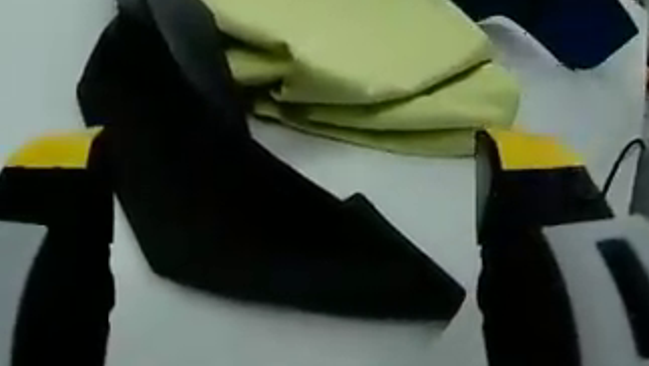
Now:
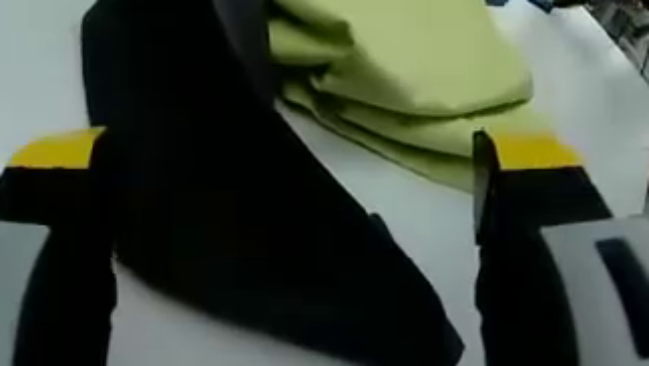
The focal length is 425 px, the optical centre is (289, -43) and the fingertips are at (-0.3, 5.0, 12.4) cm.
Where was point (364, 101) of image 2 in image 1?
[324, 102]
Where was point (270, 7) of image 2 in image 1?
[224, 40]
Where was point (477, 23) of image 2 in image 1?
[425, 2]
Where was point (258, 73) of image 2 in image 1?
[225, 101]
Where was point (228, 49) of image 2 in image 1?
[193, 87]
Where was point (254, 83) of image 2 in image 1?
[223, 109]
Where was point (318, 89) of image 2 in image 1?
[280, 100]
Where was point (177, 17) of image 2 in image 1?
[149, 69]
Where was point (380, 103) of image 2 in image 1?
[339, 100]
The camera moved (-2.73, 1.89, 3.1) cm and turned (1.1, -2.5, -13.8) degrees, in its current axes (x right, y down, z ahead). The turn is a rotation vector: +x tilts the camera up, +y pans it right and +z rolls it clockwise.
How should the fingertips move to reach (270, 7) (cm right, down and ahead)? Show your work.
In image 1: (224, 40)
Lens distortion: small
Corrected for the turn = (224, 40) rotated by (-1.1, 2.5, 13.8) degrees = (224, 32)
Disparity in x = 224 − 270 = -46 px
Pixels from centre = 224 − 289 = -65 px
Depth = (focal length × move right − pixels from centre × move ahead) / disparity = (425 × (-2.73) − (-65) × 3.1) / (-46) = (-1160.25 − (-201.5)) / (-46) = -958.75 / (-46) = 20.8 cm
Right of the camera = (x − centre x) × depth / focal length = (270 − 289) × 20.8 / 425 = -0.9 cm
Down from the camera = (y − centre y) × depth / focal length = (7 − (-43)) × 20.8 / 425 = 2.4 cm
Offset = (right, down, depth) − fingertips = (-0.9, 2.4, 20.8) − (-0.3, 5.0, 12.4) = (-0.6, -2.6, 8.4) cm
Is that point where the fingertips would close? no
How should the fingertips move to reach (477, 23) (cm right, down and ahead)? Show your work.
In image 1: (425, 2)
Lens distortion: too large to triangulate
Depth by eye ≈ 31.1 cm
Right of the camera ≈ 14.9 cm
Down from the camera ≈ 5.2 cm
Offset = (right, down, depth) − fingertips = (14.9, 5.2, 31.1) − (-0.3, 5.0, 12.4) = (15.2, 0.2, 18.7) cm
Is that point where the fingertips would close? no
